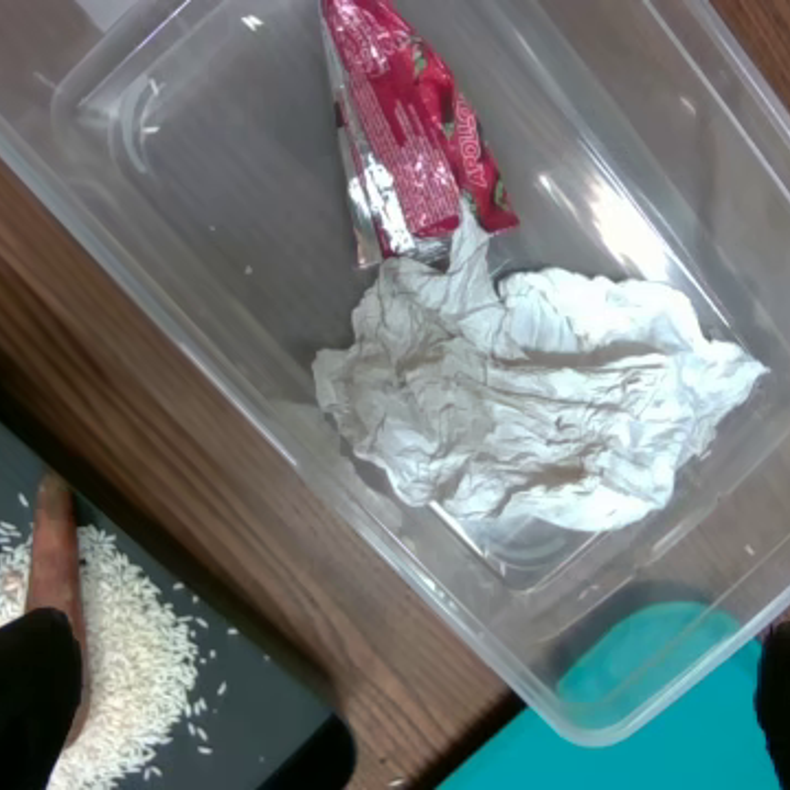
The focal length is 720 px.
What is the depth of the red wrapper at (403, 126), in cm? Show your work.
Physical span ≈ 5.3 cm
Endpoints: (341, 137), (475, 114)
Span in the image = √((475 - 341)² + (137 - 114)²) = 136 px
Depth = focal length × physical span / span in the image = 720 × 5.3 / 136 = 28.1 cm
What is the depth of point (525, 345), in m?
0.30
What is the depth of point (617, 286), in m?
0.31
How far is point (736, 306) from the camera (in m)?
0.33
